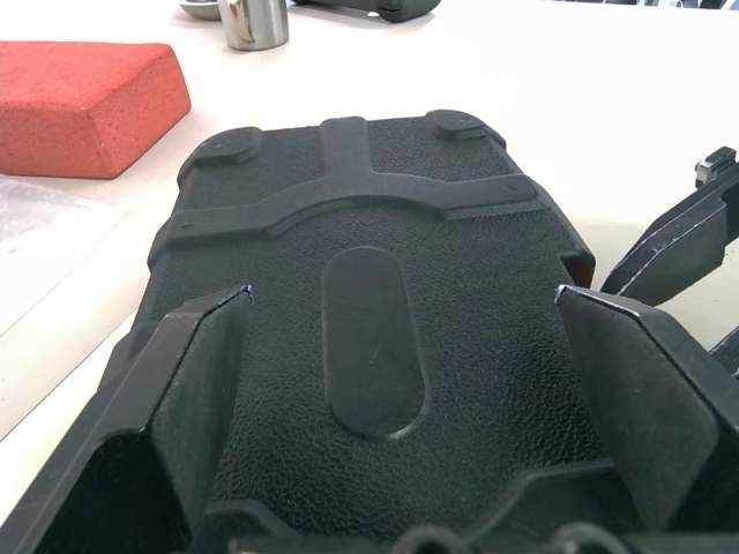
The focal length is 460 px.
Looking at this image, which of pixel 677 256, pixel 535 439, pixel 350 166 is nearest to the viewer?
pixel 535 439

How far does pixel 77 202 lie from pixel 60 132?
0.052 meters

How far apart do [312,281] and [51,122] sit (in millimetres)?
230

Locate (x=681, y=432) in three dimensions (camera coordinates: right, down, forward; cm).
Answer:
(4.4, 2.2, 6.4)

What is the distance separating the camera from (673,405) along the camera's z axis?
6.5cm

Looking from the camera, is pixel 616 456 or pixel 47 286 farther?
pixel 47 286

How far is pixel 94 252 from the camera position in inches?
8.67

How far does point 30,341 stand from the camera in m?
0.182

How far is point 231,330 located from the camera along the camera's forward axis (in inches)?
3.46

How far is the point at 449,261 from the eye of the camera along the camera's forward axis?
13.8 centimetres

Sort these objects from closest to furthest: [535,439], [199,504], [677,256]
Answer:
1. [199,504]
2. [535,439]
3. [677,256]

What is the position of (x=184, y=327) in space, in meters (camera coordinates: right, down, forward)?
(-0.030, 0.008, 0.073)

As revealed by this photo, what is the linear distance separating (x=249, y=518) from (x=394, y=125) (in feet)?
0.556

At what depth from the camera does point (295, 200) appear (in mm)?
161

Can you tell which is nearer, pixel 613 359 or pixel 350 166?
pixel 613 359

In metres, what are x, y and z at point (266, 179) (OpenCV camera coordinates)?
(-0.041, -0.039, 0.178)

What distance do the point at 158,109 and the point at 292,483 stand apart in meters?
0.307

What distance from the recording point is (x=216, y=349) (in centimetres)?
7.8

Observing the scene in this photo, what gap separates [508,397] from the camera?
0.104m

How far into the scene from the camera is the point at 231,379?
0.088 meters

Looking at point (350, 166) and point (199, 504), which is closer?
point (199, 504)

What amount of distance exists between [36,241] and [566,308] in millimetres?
244

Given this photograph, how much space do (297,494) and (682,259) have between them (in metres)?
0.132
